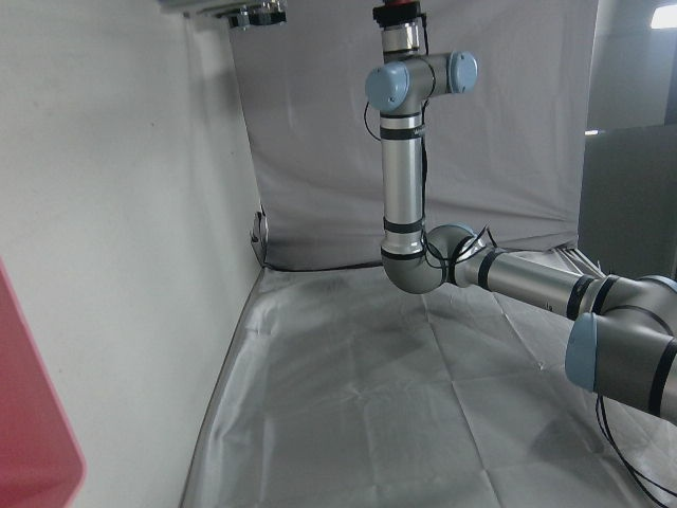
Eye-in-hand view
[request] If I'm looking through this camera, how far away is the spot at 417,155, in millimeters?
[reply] 865 mm
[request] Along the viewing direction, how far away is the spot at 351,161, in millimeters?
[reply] 1293 mm
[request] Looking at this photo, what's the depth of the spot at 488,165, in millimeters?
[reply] 1284 mm
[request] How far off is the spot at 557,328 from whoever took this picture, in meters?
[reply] 0.925 m
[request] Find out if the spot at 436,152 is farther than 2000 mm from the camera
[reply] no
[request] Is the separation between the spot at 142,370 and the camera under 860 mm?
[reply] yes
